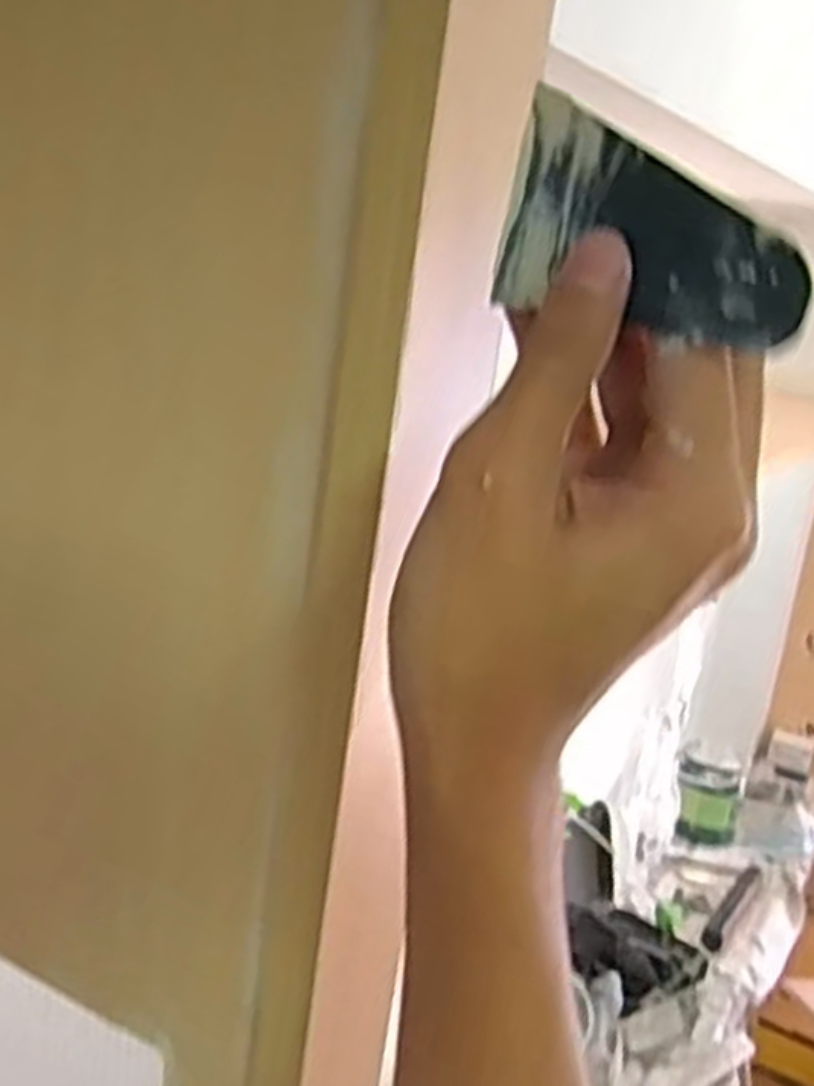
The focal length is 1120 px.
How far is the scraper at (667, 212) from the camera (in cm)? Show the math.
Opposite edges: (506, 218), (813, 285)
Real size ~ 7.2 cm
Size in the image = sqrt((813 - 506)**2 + (285 - 218)**2) = 314 px
Depth = focal length * real size / size in the image = 1120 * 7.2 / 314 = 25.7 cm
